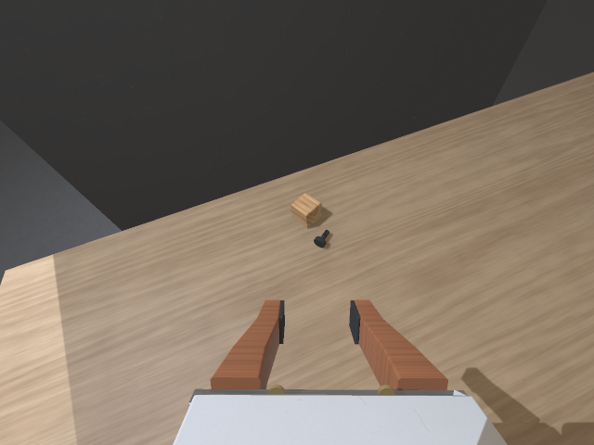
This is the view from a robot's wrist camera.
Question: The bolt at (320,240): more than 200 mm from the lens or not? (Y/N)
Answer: Y

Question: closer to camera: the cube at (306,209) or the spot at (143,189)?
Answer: the cube at (306,209)

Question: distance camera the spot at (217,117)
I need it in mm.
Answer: 734 mm

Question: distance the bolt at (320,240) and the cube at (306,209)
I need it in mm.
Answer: 54 mm

